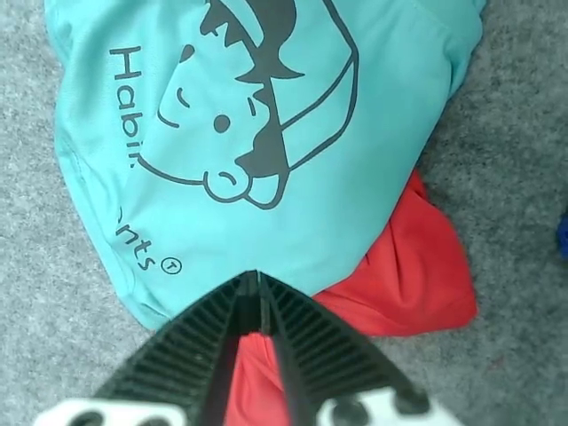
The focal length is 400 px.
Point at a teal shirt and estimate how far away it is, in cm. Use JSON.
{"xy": [237, 137], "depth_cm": 20.9}
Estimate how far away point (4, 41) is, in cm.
24.7
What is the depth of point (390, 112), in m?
0.204
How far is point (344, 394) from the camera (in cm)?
8.0
